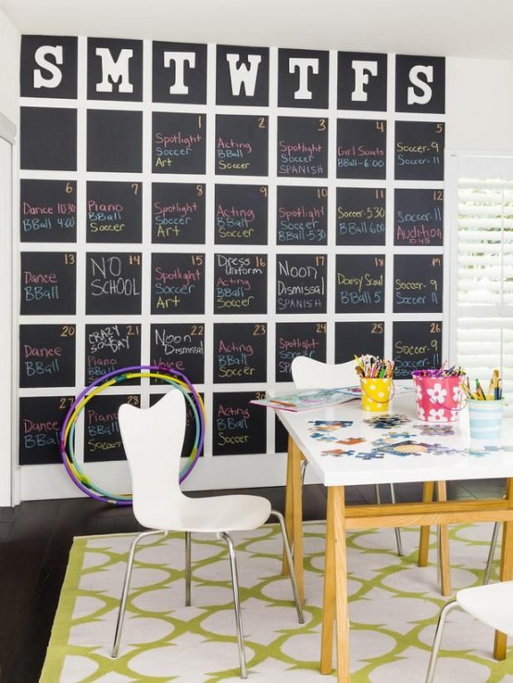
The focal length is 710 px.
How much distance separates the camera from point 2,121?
11.7 ft

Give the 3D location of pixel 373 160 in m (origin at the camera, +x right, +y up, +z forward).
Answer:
(0.70, 1.07, 4.22)

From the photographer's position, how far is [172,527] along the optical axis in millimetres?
2184

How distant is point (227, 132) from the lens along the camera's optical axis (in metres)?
4.08

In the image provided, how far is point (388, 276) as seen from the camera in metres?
4.28

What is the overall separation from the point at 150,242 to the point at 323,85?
137 centimetres

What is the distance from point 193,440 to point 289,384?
0.66 meters

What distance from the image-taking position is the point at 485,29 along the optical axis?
12.5 feet

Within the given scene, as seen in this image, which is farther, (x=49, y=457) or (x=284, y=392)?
(x=49, y=457)

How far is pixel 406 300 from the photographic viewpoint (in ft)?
14.1

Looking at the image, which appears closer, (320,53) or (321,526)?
(321,526)

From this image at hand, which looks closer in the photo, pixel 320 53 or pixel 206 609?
pixel 206 609

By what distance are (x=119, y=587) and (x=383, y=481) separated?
1.45m

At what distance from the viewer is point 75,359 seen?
4.00 m

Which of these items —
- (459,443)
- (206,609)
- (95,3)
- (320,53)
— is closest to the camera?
(459,443)

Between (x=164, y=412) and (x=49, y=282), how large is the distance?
1771 mm

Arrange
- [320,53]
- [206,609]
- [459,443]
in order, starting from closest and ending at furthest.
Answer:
[459,443]
[206,609]
[320,53]

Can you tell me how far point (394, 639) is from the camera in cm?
237

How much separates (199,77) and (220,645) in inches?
119

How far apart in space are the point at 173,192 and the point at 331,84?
3.70 ft

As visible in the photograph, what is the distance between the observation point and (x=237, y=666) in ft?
7.21

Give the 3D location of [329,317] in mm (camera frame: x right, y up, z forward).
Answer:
(432, 140, 4227)

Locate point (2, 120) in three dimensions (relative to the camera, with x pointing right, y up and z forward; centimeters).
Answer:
(-128, 111, 357)
